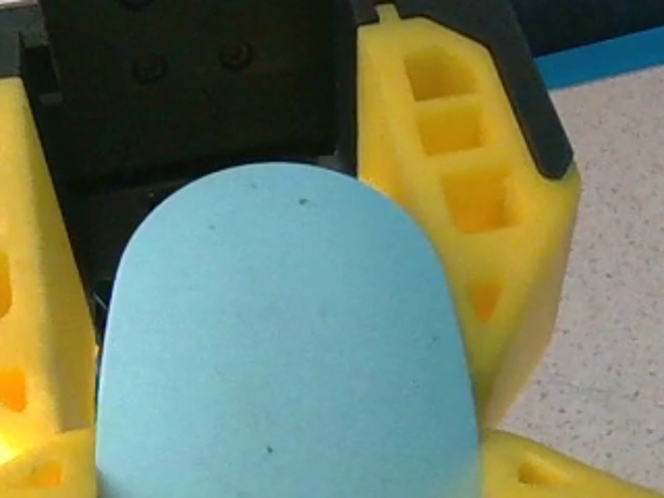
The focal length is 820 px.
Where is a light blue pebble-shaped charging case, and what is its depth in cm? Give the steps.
Pixel: (289, 457)
Edges: (98, 417), (474, 417)
Size in pixels = 474 - 98 = 376 px
True size: about 3.8 cm
Distance = focal length * true size / size in pixels = 820 * 3.8 / 376 = 8.3 cm
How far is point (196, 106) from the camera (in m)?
0.15
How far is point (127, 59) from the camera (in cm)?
14.5
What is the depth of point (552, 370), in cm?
47.4
